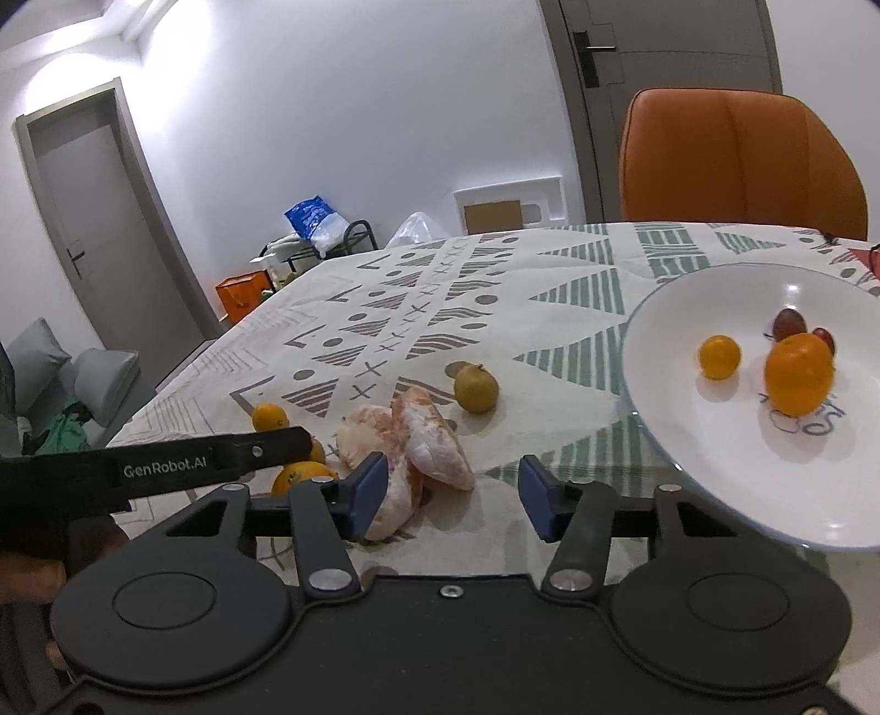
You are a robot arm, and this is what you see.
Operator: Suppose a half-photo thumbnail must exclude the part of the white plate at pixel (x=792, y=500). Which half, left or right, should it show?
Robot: left
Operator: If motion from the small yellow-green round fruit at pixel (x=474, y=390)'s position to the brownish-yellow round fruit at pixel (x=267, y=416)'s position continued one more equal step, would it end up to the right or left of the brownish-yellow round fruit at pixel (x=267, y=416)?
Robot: left
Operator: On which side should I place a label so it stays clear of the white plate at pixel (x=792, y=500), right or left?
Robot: left
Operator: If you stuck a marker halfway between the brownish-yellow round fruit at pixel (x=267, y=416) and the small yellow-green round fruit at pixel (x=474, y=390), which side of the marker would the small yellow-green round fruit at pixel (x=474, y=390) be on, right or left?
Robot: right
